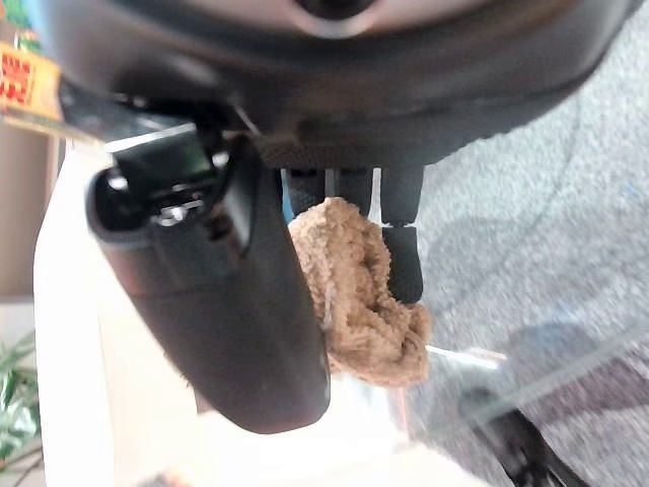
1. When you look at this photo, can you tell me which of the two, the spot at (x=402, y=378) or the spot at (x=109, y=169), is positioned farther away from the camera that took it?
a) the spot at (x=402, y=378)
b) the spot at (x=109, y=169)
a
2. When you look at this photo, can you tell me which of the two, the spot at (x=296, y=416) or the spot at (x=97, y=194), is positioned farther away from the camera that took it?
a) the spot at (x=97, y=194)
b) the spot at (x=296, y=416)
b
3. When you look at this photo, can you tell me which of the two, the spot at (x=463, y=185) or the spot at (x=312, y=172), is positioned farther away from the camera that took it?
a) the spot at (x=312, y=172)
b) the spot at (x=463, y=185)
b
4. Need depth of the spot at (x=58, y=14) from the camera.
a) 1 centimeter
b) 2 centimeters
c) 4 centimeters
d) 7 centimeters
c
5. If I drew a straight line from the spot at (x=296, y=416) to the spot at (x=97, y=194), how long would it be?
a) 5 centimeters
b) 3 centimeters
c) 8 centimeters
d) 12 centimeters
c
